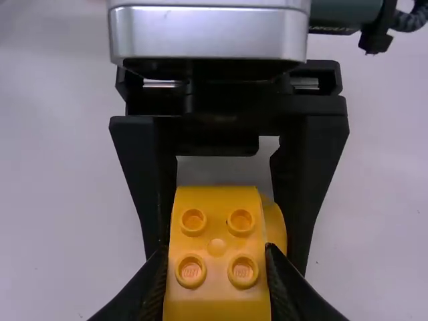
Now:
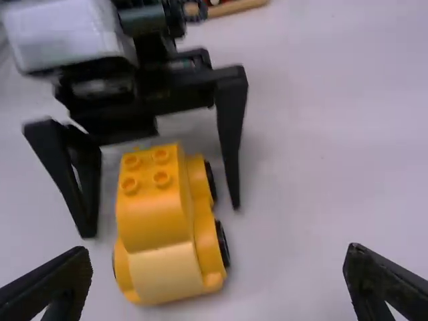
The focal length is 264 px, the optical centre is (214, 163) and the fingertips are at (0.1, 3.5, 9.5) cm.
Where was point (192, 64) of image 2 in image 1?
[315, 82]
